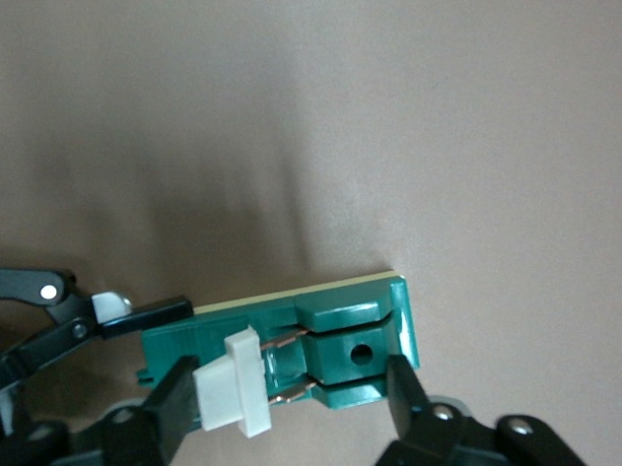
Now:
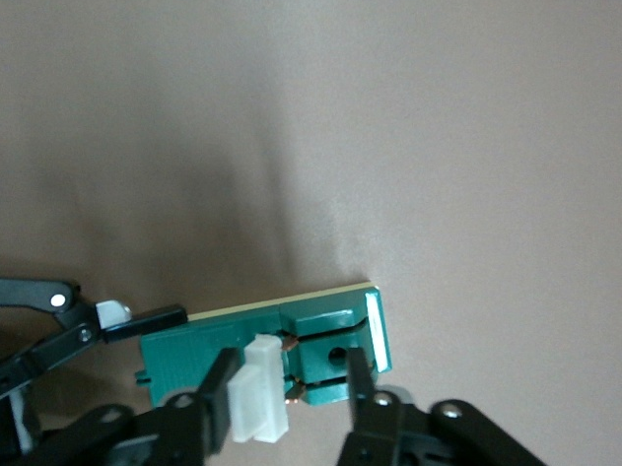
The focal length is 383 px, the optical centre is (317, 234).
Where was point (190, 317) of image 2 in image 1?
[196, 310]
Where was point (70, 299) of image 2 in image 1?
[62, 290]
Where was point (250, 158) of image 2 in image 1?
[261, 134]
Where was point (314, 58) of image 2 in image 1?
[331, 21]
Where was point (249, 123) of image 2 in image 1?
[259, 95]
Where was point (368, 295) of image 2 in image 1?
[393, 285]
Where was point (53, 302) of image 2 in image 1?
[44, 295]
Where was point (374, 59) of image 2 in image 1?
[397, 22]
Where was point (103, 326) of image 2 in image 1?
[99, 321]
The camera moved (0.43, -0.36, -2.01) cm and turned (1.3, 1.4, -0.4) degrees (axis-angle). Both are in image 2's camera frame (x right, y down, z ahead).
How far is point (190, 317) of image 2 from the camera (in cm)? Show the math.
In image 1: (196, 310)
Lens distortion: small
With the camera's turn undone = (196, 310) rotated by (-1.3, -1.4, 0.4) degrees = (184, 319)
Shift in x = 184 - 190 = -6 px, too small to triangulate
Depth: about 20.1 cm
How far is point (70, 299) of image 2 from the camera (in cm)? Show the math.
In image 1: (62, 290)
Lens distortion: small
With the camera's turn undone = (62, 290) rotated by (-1.3, -1.4, 0.4) degrees = (47, 298)
Shift in x = 47 - 70 = -23 px
Pixels from centre = 47 - 317 = -270 px
Depth = (focal length * move right - pixels from centre * move ahead) / shift = (383 * 0.43 - (-270) * (-2.01)) / (-23) = (164.69 - 542.7) / (-23) = -378.01 / (-23) = 16.4 cm
